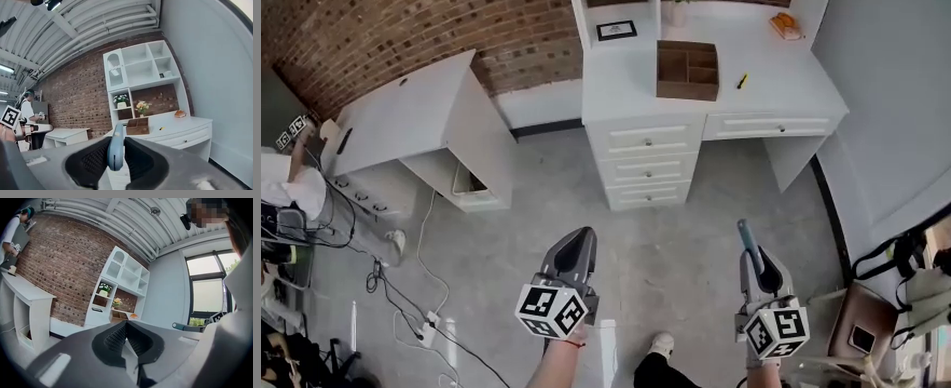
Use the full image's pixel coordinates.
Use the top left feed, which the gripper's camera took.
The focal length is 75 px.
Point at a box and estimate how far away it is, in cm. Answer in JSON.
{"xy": [138, 126], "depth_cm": 59.2}
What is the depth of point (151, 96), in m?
1.172
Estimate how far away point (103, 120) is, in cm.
133.1
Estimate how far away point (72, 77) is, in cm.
165.9
